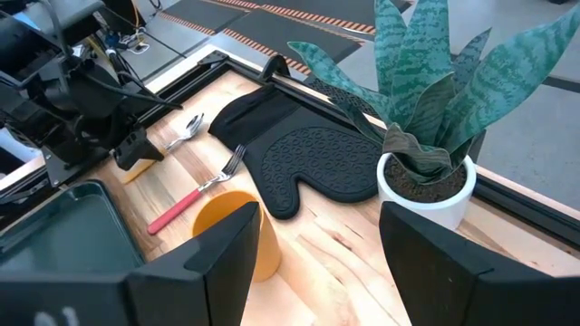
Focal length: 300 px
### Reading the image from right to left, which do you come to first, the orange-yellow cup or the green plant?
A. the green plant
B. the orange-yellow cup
A.

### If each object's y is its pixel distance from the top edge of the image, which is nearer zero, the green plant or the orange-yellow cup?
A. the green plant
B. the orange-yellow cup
A.

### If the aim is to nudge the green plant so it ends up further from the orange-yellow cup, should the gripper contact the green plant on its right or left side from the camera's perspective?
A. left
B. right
A.

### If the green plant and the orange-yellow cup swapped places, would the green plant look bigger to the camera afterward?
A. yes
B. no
B.

